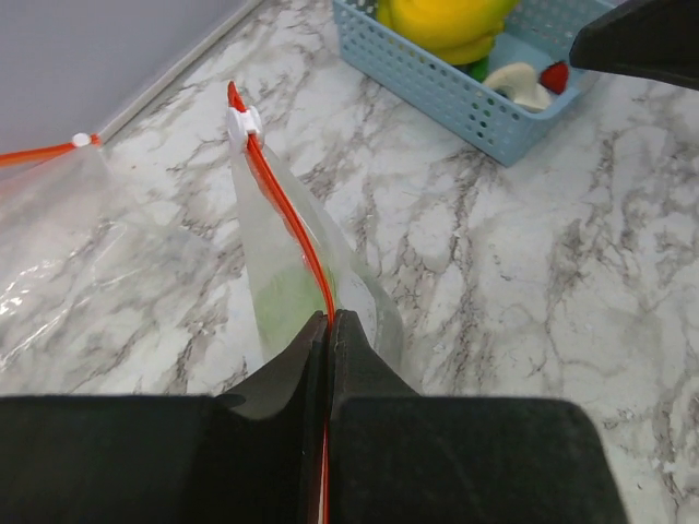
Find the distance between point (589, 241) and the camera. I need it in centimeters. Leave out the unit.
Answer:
43.1
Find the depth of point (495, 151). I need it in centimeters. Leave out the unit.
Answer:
46.5
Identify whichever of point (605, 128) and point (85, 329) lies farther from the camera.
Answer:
point (605, 128)
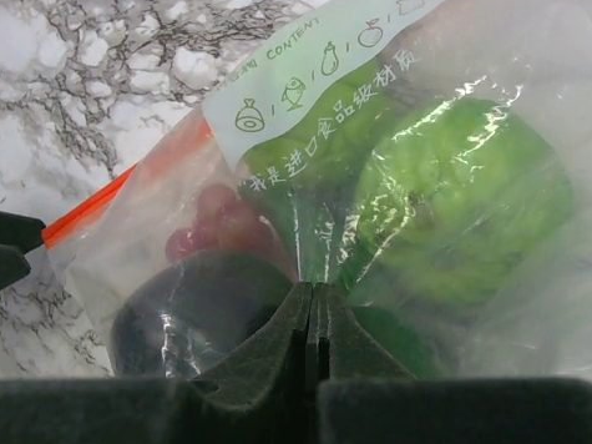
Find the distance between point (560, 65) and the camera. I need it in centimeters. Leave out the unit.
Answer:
18.4
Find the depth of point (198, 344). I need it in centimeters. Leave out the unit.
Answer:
15.6
